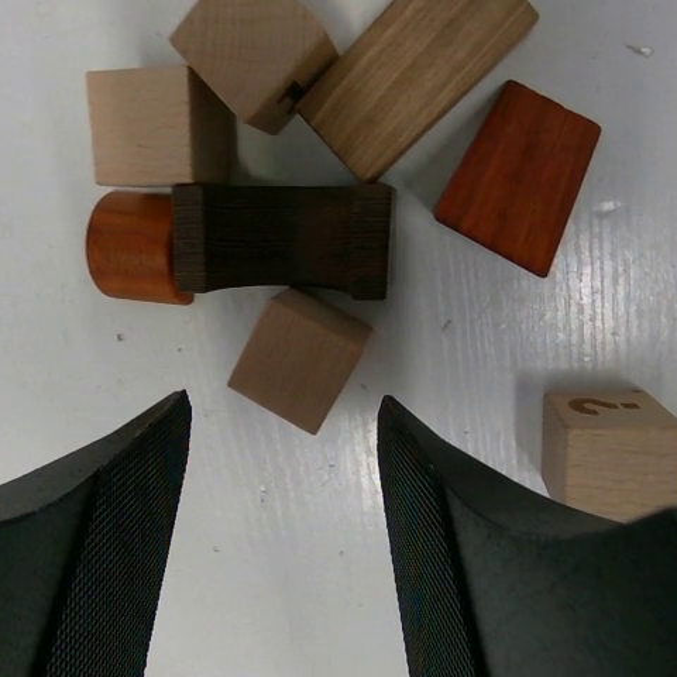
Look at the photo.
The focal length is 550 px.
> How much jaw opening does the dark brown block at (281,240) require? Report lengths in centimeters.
3
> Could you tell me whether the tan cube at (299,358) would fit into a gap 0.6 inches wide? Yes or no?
no
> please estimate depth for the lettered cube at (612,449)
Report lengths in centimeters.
14
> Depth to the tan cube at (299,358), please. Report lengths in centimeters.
15
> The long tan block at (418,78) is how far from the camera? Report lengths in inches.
6
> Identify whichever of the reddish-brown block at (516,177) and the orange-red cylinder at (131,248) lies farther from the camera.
orange-red cylinder
